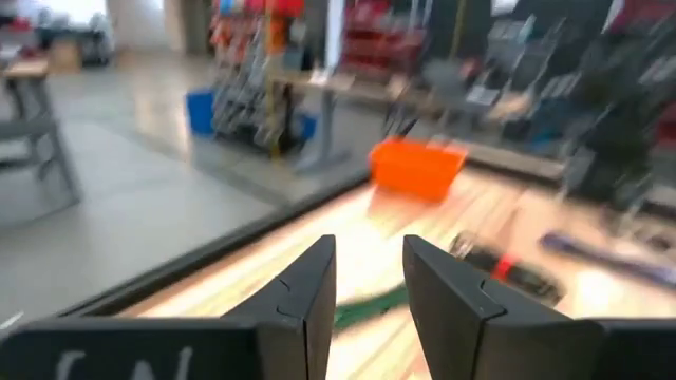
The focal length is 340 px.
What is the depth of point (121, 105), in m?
4.672
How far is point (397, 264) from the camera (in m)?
0.434
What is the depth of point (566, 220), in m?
0.568
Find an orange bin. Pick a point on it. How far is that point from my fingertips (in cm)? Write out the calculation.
Where the fingertips would meet: at (372, 252), depth ≈ 11.0 cm
Orange bin: at (416, 168), depth ≈ 58.1 cm
Forward = object depth − fingertip depth = 58.1 − 11.0 = 47.1 cm
Right of the fingertips ≈ 11.8 cm
Down from the fingertips ≈ -6.1 cm
Total distance = √(forward² + right² + down²) = √(47.1² + 11.8² + (-6.1)²) = 48.9 cm
